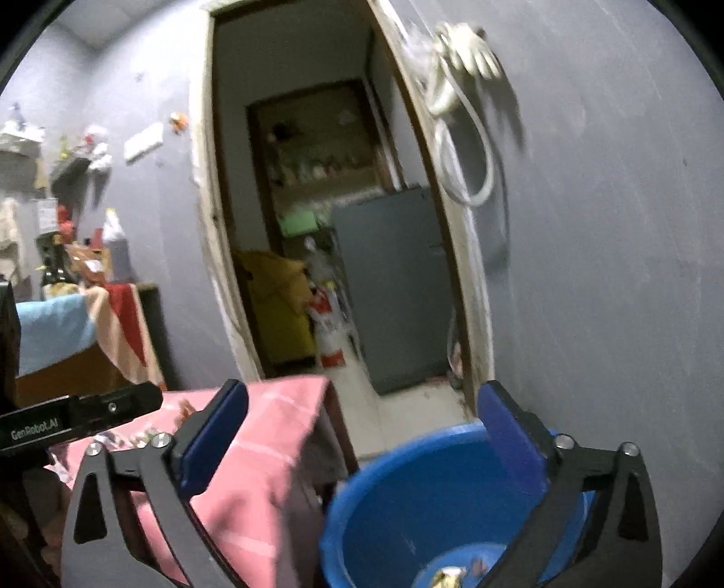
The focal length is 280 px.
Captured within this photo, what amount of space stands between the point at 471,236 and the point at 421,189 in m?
0.46

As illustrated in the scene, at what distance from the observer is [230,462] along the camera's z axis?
19.3 cm

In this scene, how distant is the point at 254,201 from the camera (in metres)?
1.82

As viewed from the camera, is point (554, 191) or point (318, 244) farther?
point (318, 244)

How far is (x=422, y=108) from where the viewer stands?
690mm

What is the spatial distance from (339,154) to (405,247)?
3.967 feet

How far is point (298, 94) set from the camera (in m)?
1.71

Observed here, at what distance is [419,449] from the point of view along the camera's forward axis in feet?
1.01

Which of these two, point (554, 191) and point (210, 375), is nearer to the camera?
point (554, 191)

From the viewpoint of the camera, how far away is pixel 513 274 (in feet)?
2.38

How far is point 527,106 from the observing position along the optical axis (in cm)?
41.7

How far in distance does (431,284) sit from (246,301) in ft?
2.39

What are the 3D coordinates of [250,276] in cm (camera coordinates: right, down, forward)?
(-68.1, -15.7, 163.5)

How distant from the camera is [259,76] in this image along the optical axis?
152.5 cm

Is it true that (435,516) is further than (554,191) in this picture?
No

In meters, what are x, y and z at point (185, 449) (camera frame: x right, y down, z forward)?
(-0.051, 0.044, 0.062)

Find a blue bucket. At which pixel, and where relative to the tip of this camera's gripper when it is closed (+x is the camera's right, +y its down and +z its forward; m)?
[407,507], offset (0.063, 0.238, 0.164)

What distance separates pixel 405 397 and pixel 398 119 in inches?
60.25
